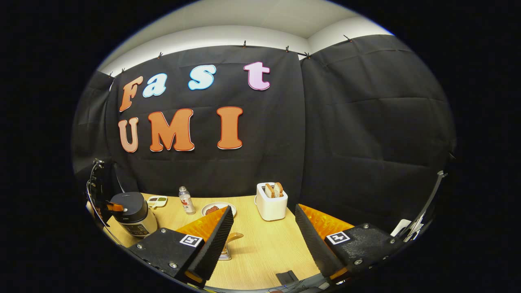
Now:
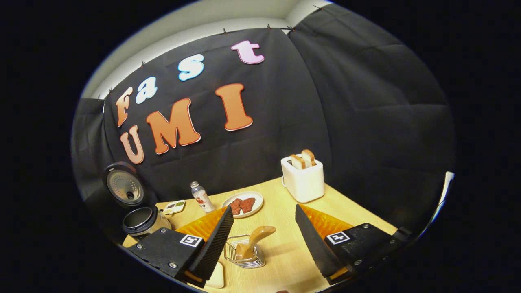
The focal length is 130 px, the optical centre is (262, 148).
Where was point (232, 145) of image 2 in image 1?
[219, 161]
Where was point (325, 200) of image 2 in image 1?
[284, 222]
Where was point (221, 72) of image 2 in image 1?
[227, 91]
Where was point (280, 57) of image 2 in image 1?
[284, 87]
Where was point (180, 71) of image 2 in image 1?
[190, 79]
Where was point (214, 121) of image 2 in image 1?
[209, 137]
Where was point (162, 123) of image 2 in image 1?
[162, 124]
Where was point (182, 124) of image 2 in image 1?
[180, 131]
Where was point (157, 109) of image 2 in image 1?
[161, 110]
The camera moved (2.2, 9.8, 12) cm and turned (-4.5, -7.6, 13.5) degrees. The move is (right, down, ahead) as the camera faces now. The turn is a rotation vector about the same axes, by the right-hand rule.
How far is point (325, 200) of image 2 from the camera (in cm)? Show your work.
In image 1: (284, 222)
Lens distortion: too large to triangulate
Depth ≈ 41.5 cm
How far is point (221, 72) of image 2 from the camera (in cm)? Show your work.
In image 1: (227, 91)
Lens distortion: too large to triangulate
Depth ≈ 63.5 cm
